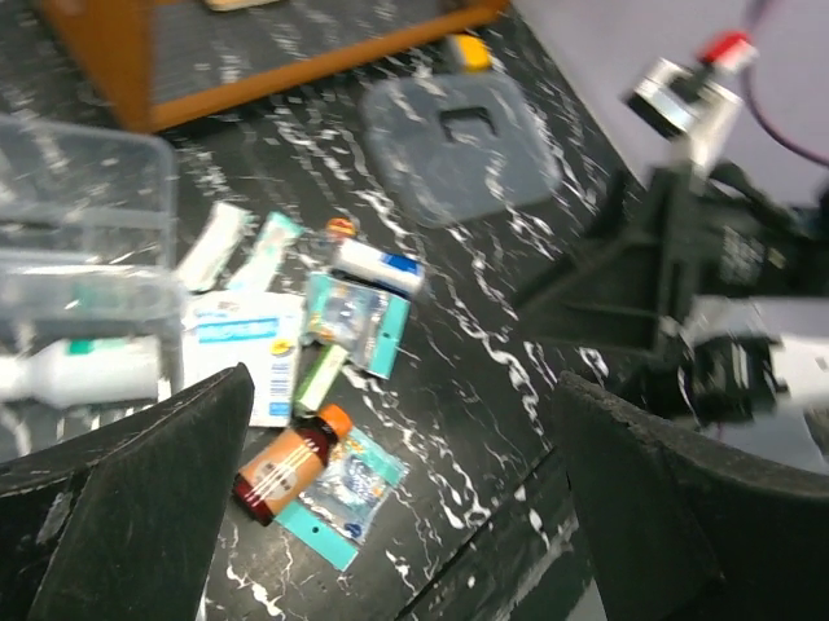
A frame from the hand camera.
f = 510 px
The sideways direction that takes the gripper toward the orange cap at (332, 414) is left.
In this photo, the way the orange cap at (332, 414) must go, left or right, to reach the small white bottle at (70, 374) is left.
